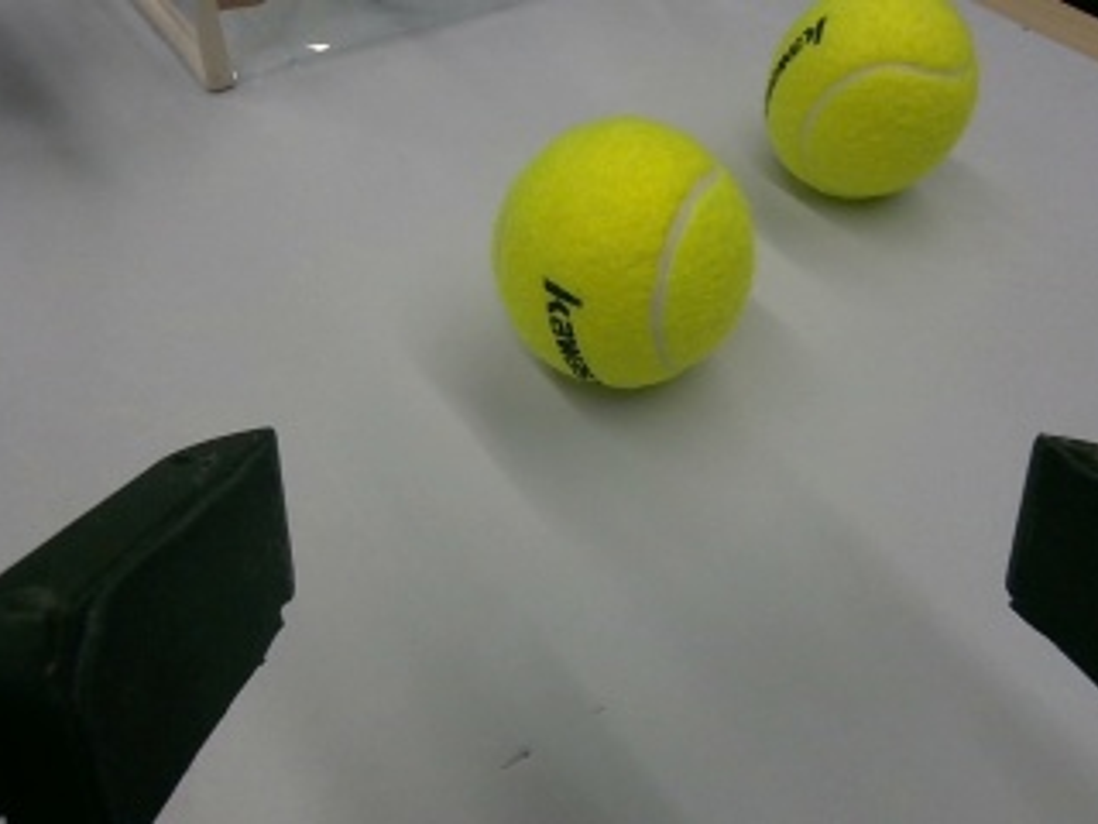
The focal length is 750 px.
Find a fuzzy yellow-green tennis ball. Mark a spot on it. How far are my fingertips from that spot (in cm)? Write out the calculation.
Where the fingertips would meet: at (644, 454), depth ~ 11.2 cm
Fuzzy yellow-green tennis ball: at (626, 224), depth ~ 16.0 cm
Forward = object depth - fingertip depth = 16.0 - 11.2 = 4.8 cm
Right of the fingertips ~ 0.0 cm
Down from the fingertips ~ -4.6 cm
Total distance = sqrt(forward**2 + right**2 + down**2) = sqrt(4.8**2 + 0.0**2 + (-4.6)**2) = 6.6 cm
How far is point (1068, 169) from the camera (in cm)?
28.3
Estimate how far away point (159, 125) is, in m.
0.269
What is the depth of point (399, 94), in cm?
28.8
